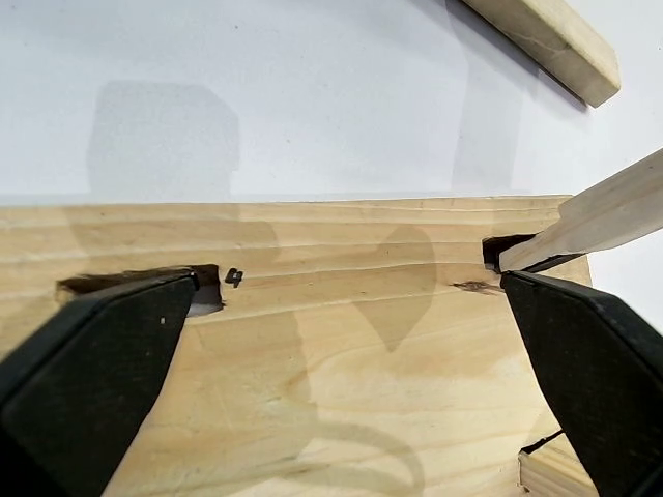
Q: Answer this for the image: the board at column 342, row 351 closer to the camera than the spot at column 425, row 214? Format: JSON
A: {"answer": true}
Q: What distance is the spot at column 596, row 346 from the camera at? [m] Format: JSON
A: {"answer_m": 0.062}
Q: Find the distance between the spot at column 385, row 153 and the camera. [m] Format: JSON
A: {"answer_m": 0.153}
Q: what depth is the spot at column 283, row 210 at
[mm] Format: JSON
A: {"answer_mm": 119}
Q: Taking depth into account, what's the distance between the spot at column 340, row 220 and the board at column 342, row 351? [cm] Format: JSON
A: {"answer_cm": 5.1}
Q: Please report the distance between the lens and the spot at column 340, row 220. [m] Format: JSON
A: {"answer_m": 0.126}
